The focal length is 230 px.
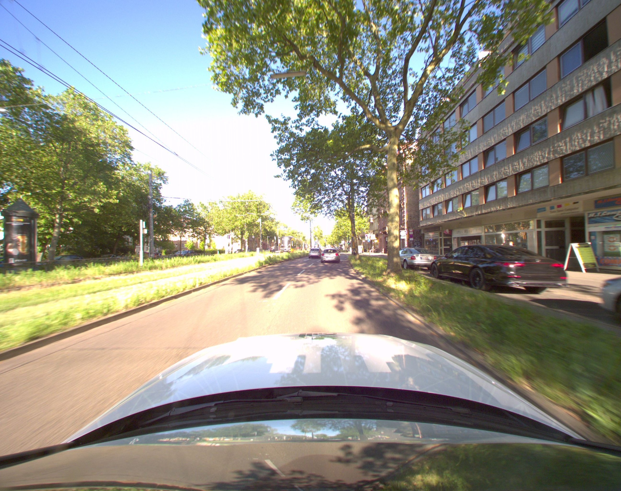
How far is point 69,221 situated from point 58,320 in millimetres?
38389

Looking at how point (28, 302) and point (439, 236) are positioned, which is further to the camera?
point (439, 236)

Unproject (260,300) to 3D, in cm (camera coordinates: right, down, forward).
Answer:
(-158, 161, 673)

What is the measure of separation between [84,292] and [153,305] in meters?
3.66

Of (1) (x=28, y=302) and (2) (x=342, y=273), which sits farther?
(2) (x=342, y=273)

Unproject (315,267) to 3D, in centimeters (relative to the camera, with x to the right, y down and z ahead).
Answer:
(4, 174, 1766)

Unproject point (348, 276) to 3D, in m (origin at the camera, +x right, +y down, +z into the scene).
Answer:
(1.77, 1.63, 12.05)

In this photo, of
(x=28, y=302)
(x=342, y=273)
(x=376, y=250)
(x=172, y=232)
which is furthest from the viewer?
(x=376, y=250)

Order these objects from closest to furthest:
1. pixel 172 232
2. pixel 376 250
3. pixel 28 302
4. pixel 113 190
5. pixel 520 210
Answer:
1. pixel 28 302
2. pixel 520 210
3. pixel 113 190
4. pixel 172 232
5. pixel 376 250

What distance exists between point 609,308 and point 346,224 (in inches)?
2044

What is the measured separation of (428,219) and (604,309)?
26006 mm

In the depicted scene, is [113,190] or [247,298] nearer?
[247,298]

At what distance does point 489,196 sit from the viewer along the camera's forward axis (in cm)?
1848

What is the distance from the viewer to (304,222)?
134 feet

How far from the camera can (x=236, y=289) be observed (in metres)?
8.48

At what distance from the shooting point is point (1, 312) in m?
5.51

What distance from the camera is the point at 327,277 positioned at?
11874 mm

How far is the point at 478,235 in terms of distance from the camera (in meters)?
24.0

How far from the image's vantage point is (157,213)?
3328 centimetres

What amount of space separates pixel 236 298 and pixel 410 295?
508 cm

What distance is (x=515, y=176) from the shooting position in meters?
15.7

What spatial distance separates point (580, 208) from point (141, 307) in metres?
19.2

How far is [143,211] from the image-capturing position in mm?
31629
